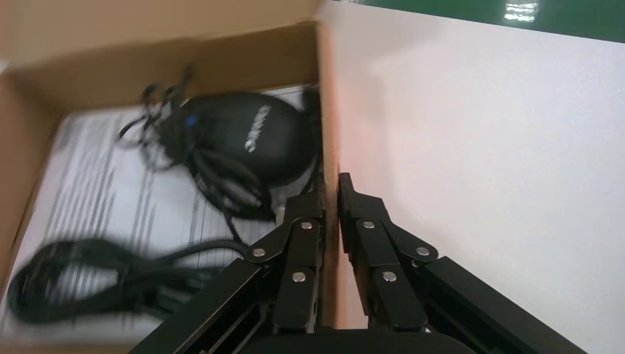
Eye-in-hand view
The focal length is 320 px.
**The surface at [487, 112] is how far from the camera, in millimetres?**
199 millimetres

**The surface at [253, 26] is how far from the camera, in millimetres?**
186 millimetres

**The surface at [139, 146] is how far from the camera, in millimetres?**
233 millimetres

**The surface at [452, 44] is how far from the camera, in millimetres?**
218 millimetres

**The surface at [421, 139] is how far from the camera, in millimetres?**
202 millimetres

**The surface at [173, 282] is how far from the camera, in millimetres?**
175 millimetres

